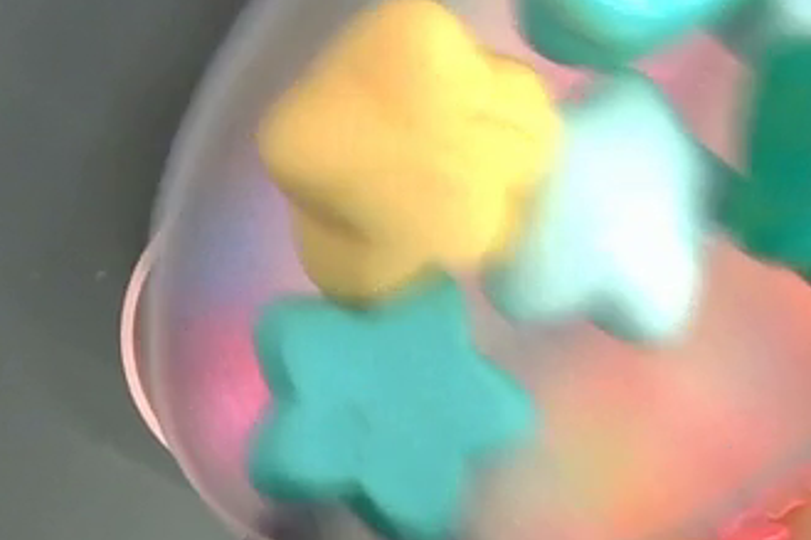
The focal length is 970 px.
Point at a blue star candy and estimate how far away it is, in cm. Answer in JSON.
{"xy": [390, 405], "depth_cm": 7.7}
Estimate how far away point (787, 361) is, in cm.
25.9
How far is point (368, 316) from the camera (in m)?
0.077
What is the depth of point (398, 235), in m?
0.073
